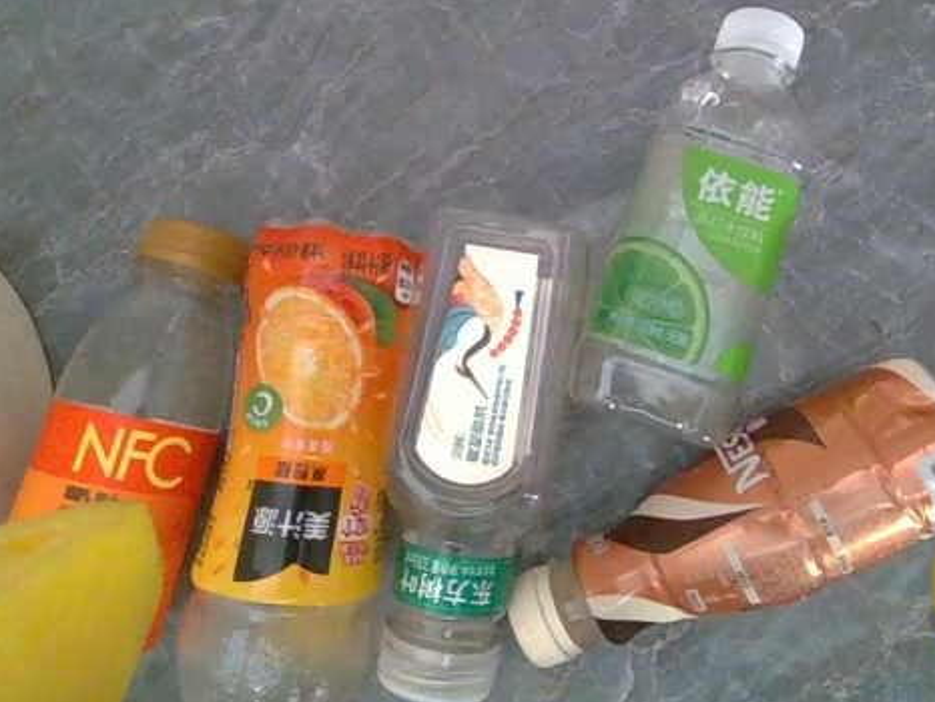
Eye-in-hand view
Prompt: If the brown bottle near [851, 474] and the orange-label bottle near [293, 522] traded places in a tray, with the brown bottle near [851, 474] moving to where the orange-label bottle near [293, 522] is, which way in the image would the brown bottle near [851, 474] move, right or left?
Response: Left.

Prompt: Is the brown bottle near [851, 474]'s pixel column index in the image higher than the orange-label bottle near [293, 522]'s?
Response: Yes.

